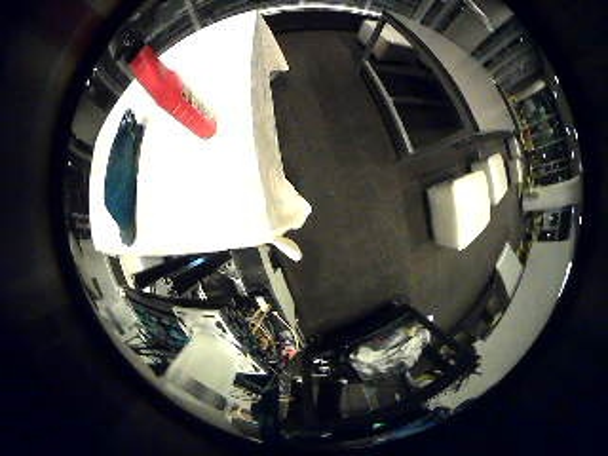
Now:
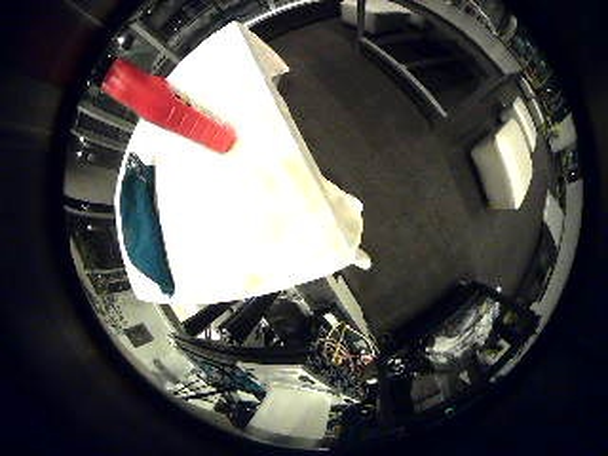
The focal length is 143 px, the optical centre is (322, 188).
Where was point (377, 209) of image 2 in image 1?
[326, 216]
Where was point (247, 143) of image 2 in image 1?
[224, 136]
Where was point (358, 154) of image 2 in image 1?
[322, 164]
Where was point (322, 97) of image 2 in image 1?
[308, 103]
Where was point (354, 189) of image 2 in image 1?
[308, 192]
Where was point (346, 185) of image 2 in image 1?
[301, 187]
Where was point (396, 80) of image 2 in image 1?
[380, 108]
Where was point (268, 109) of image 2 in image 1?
[244, 114]
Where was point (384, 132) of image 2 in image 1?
[353, 151]
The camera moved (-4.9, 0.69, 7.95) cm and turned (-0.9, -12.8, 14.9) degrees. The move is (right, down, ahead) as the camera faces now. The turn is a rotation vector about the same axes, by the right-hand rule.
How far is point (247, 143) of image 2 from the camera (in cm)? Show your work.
Match in image 1: (224, 136)
Lens distortion: too large to triangulate
Depth ~ 19.1 cm
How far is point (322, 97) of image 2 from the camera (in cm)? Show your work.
Match in image 1: (308, 103)
Lens distortion: too large to triangulate
Depth ~ 92.2 cm
